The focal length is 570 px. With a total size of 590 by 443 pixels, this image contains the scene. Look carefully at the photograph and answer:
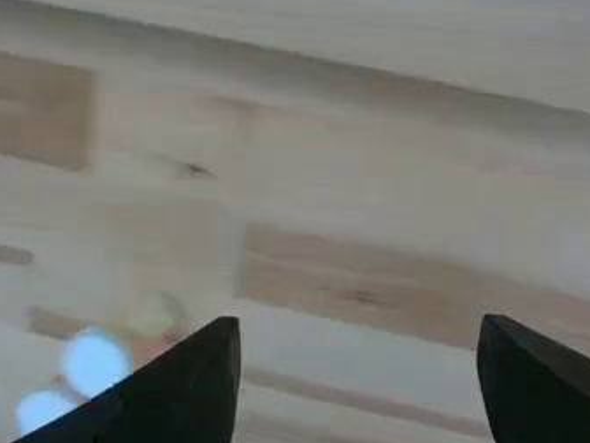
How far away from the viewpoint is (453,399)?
265mm

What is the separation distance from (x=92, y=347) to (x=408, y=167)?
146mm

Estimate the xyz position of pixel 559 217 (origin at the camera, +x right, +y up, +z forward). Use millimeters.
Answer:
(112, 2, 238)

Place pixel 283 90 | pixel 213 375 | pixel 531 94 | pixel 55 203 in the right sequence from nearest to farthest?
pixel 213 375 < pixel 531 94 < pixel 283 90 < pixel 55 203

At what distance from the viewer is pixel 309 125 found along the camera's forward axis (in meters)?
0.242

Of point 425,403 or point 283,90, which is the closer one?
point 283,90

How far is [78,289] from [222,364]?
0.696 feet

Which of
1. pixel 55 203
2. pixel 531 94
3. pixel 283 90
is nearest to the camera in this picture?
pixel 531 94

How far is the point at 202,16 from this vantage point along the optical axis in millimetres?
196

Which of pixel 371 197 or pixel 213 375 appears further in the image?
pixel 371 197

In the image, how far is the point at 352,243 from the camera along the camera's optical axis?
0.253m

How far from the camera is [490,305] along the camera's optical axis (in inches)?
9.90

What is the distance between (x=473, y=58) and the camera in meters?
0.187

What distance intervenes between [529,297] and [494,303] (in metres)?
0.015

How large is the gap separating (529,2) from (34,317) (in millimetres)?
258

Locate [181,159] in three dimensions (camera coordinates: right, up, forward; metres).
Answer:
(-0.050, 0.027, 0.254)

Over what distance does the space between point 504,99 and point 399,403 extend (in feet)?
0.481

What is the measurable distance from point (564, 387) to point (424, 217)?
0.175m

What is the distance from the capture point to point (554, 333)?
0.251m

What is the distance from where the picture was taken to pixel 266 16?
0.193 m

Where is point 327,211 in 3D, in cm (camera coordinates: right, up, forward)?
(1.4, 0.4, 25.1)

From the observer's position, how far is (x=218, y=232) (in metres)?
0.260

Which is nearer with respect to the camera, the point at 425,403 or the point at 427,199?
the point at 427,199
